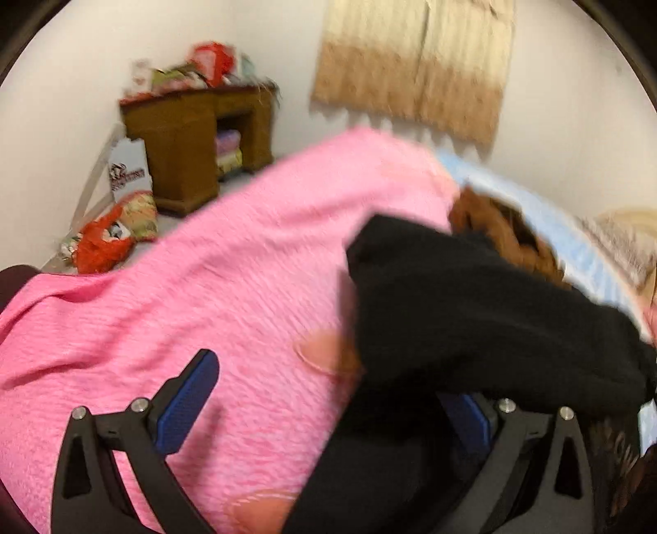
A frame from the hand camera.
[request] How far into the scene is pixel (203,291), counting from the camera in centimeters? Tell me briefly.
[reply] Close to 19.1cm.
[request] Compare pixel (275,466) with pixel (529,357): which one is closer to the camera? Answer in a sentence.
[reply] Pixel (529,357) is nearer the lens.
[request] How do pixel (451,164) and pixel (200,229) compare, which is closer to the camera? Tell me briefly.
[reply] Pixel (200,229), I think.
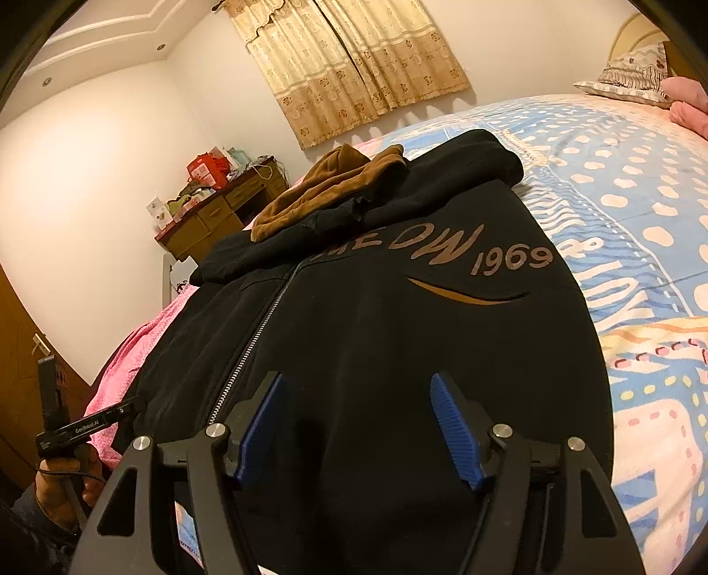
[request] How far into the scene is pixel (263,139), counting from the camera in centimeters? Tell me briefly.
[reply] Close to 210.2cm.
[request] Compare pixel (564,281) with pixel (537,226): which one is closer to the camera? Answer in a sentence.
[reply] Pixel (564,281) is nearer the lens.
[request] How do pixel (295,406) and pixel (450,123) compare, which is closer to the camera? Tell me briefly.
[reply] Pixel (295,406), I think.
